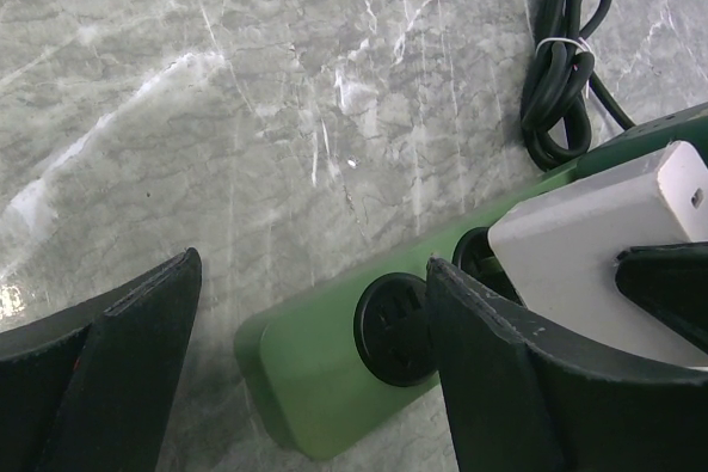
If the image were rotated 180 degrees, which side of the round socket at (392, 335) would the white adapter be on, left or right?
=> Left.
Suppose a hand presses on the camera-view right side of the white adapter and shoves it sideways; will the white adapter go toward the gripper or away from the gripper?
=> Toward the gripper.
